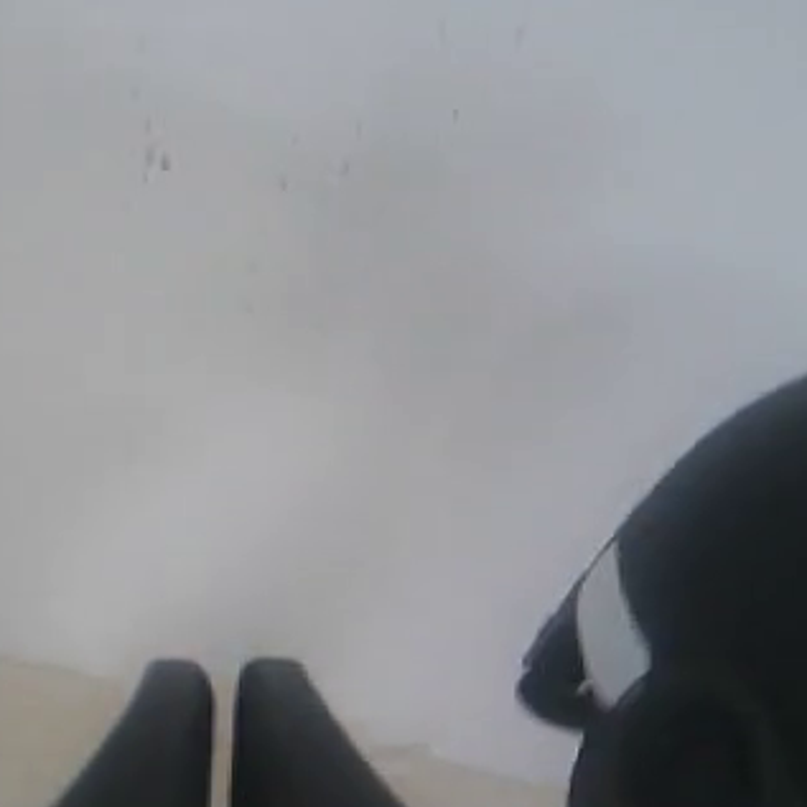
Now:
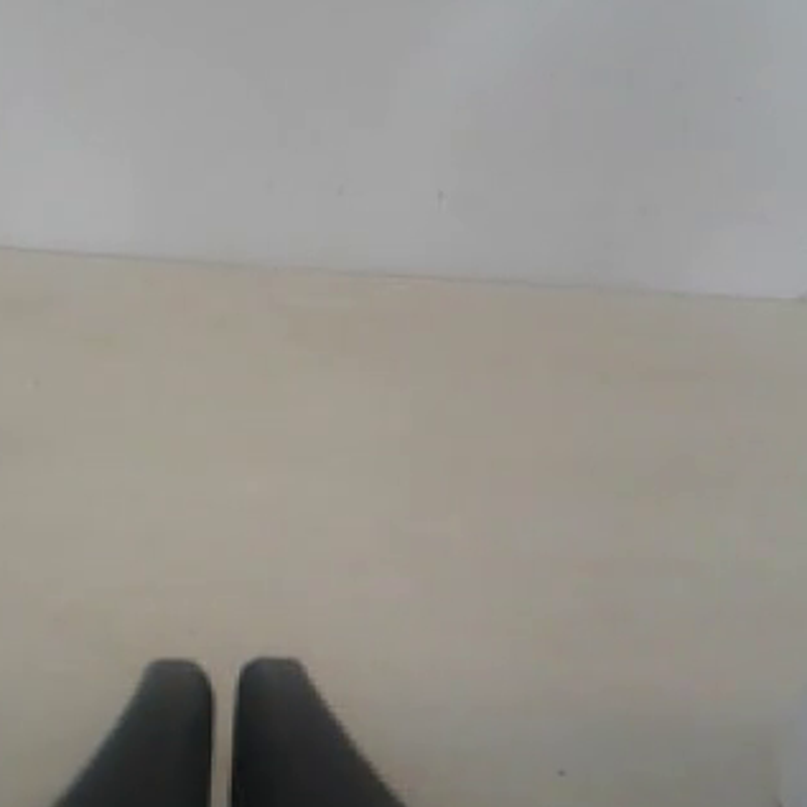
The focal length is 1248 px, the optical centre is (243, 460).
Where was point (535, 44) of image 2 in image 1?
[219, 537]
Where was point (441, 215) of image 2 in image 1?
[120, 651]
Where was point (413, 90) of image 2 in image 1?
[112, 551]
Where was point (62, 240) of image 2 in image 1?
out of view
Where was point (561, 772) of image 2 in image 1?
out of view
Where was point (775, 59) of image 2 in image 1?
[405, 586]
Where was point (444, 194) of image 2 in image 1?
[125, 635]
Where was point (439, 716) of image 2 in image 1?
out of view
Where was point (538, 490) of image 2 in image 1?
out of view
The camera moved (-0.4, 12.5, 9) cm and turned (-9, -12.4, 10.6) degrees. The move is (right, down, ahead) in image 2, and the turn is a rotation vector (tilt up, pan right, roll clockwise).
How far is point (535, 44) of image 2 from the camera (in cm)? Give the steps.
In image 1: (219, 537)
Lens distortion: small
With the camera's turn undone = (219, 537) rotated by (9, 12.4, -10.6) degrees = (488, 318)
Disparity in y = 318 - 44 = 274 px
Pixels from centre = 318 - 460 = -142 px
Depth = (focal length × move down - pixels from centre × move ahead) / disparity = (1248 × 12.5 - (-142) × 9) / 274 = (15600 - (-1278)) / 274 = 16878 / 274 = 61.6 cm
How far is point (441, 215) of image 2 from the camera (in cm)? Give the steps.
In image 1: (120, 651)
Lens distortion: small
With the camera's turn undone = (120, 651) rotated by (9, 12.4, -10.6) degrees = (409, 448)
Disparity in y = 448 - 215 = 233 px
Pixels from centre = 448 - 460 = -12 px
Depth = (focal length × move down - pixels from centre × move ahead) / disparity = (1248 × 12.5 - (-12) × 9) / 233 = (15600 - (-108)) / 233 = 15708 / 233 = 67.4 cm
